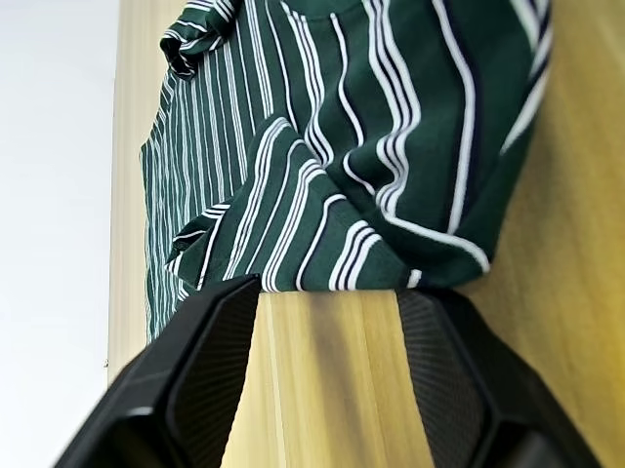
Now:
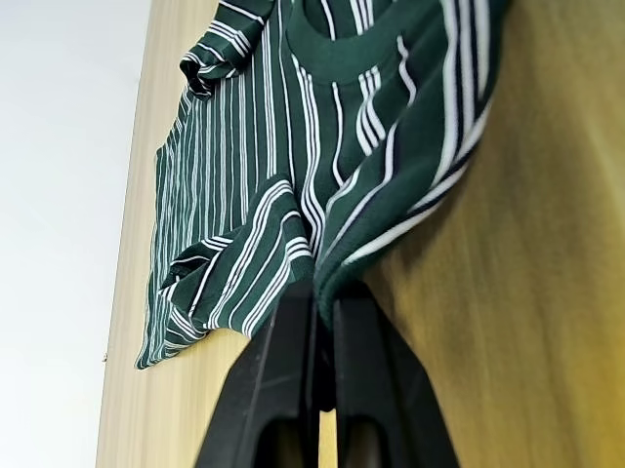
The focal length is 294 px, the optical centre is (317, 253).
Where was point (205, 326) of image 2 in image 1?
hidden
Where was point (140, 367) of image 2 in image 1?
hidden
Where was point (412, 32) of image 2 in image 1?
out of view
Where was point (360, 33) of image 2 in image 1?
out of view
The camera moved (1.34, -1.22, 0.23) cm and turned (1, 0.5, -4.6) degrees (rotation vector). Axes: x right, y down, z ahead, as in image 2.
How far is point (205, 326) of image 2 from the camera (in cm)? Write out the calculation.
Match in image 1: hidden, so can't triangulate
Depth by eye ≈ 20.8 cm
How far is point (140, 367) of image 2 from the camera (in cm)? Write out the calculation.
Match in image 1: hidden, so can't triangulate
Depth by eye ≈ 35.7 cm
